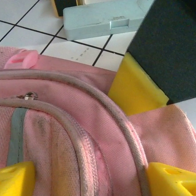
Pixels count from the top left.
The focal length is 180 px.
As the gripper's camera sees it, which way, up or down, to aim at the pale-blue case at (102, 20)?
up

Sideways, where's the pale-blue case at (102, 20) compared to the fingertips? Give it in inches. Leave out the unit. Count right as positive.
0.9

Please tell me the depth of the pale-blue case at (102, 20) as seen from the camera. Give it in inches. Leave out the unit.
11.9

